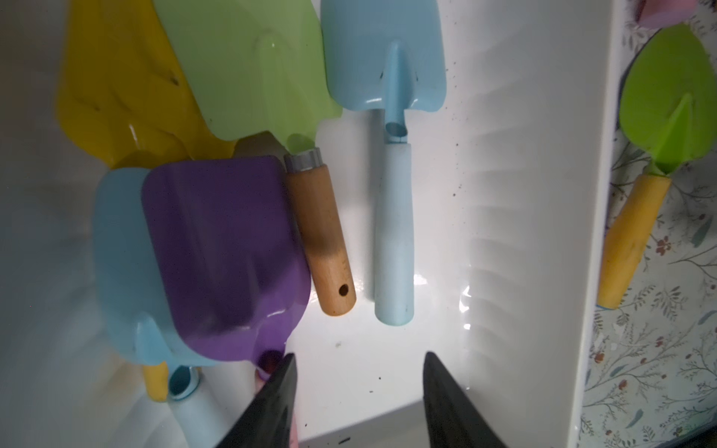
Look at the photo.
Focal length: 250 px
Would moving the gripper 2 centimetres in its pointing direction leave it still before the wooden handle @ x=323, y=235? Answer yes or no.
yes
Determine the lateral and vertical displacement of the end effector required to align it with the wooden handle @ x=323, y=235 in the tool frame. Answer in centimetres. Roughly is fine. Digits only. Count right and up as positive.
-2, 3
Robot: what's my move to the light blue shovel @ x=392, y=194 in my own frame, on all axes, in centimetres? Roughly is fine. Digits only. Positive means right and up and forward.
2, 4, 6
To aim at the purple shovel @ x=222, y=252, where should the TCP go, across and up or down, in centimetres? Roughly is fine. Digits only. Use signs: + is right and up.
-6, 3
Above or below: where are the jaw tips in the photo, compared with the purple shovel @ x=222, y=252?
below
